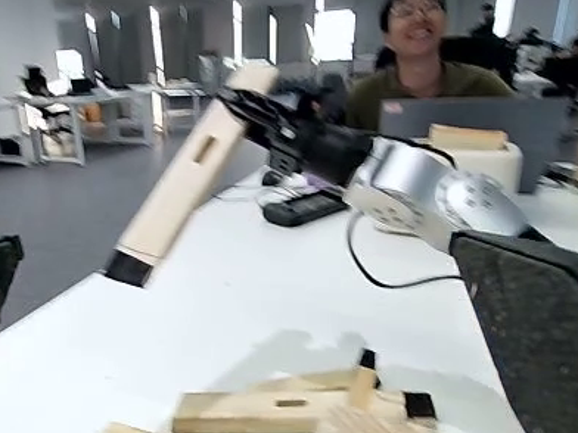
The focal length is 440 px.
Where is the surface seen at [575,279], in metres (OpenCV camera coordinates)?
(0.040, 0.009, 0.065)

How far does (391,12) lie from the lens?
110.3 cm

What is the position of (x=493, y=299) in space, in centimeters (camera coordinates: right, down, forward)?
(3.8, 1.6, 8.4)

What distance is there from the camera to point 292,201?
39.70 inches

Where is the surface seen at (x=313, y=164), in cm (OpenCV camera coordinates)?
(2.3, -4.9, 42.6)

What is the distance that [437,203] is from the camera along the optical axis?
1.227ft

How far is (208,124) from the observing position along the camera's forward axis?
0.421 m

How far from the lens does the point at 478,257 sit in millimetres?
89

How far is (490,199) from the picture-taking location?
0.370 meters

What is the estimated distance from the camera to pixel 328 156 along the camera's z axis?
41.8cm

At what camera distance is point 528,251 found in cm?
7.6

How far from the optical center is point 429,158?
0.391m
